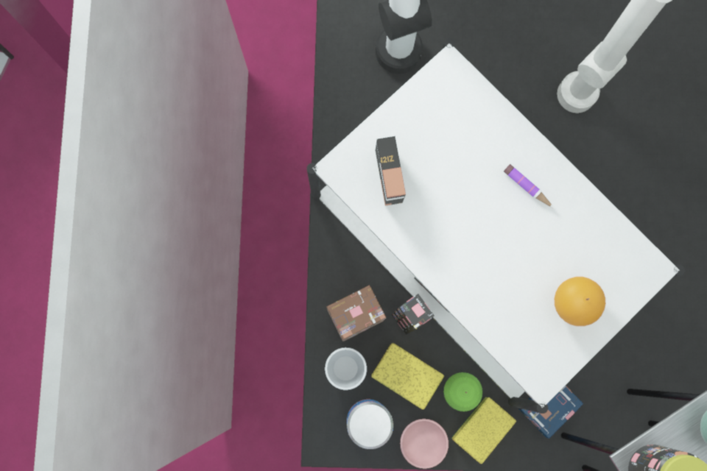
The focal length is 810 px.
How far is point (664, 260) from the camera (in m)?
1.24
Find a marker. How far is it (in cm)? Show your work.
Location: (526, 185)
Endpoints: (507, 167), (555, 209)
Apparent size = √((555 − 507)² + (209 − 167)²) = 64 px
Real size ≈ 9.7 cm
Depth = focal length × real size / apparent size = 810 × 9.7 / 64 = 122.8 cm
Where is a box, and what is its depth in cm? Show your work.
Location: (389, 171)
Endpoints: (384, 138), (396, 204)
Apparent size = √((396 − 384)² + (204 − 138)²) = 67 px
Real size ≈ 10.0 cm
Depth = focal length × real size / apparent size = 810 × 10.0 / 67 = 120.9 cm
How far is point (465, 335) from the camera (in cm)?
141.7
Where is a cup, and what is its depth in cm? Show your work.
Location: (345, 369)
Endpoints: (325, 368), (366, 368)
Apparent size = 366 − 325 = 41 px
Real size ≈ 6.9 cm
Depth = focal length × real size / apparent size = 810 × 6.9 / 41 = 136.3 cm
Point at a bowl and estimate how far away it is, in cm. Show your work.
Location: (424, 444)
Endpoints: (401, 443), (448, 443)
Apparent size = 448 − 401 = 47 px
Real size ≈ 8.1 cm
Depth = focal length × real size / apparent size = 810 × 8.1 / 47 = 139.6 cm
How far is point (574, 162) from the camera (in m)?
1.48
